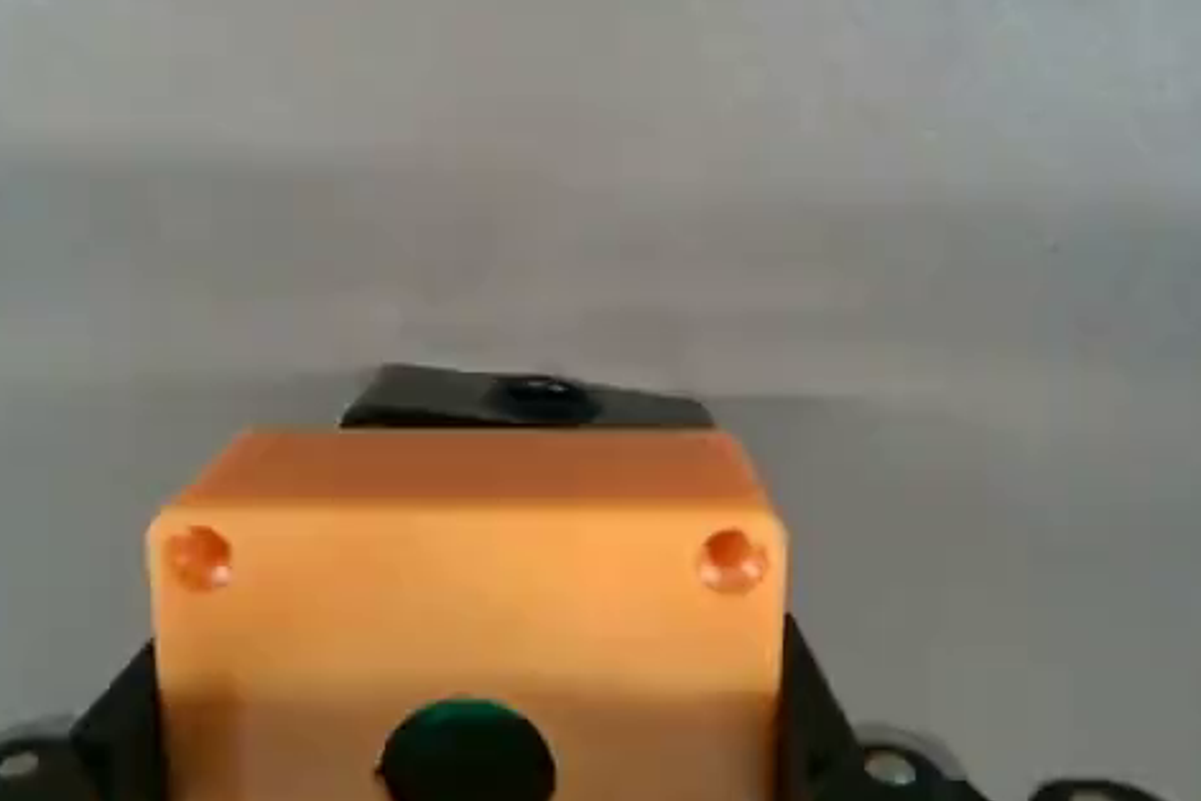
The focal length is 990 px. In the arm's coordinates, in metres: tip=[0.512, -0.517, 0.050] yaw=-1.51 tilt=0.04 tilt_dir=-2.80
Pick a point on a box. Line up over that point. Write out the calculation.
Box: pixel (470, 710)
Going straight down, the gripper lands at: (490, 636)
Error right in the image ≈ 0.000 m
Error up in the image ≈ 0.009 m, after correcting for the viewing angle (in raw pixels, the point is below the landing spot)
Image right, in the arm's axes = (cos(yaw), sin(yaw)) = (cos(-1.51), sin(-1.51)) = (0.061, -0.998)
Image up, in the arm's axes = (-sin(yaw), cos(yaw)) = (0.998, 0.061)
Move = error right × image right + error up × image up = 0.000 × (0.061, -0.998) + 0.009 × (0.998, 0.061) = (0.009, 0.001) m
Target = tip + move = (0.512, -0.517) + (0.009, 0.001) = (0.521, -0.516) m
Length of the move = √(0.009² + 0.001²) = 0.009 m
Lined up already (within 0.02 m)? 0.009 < 0.02, so yes
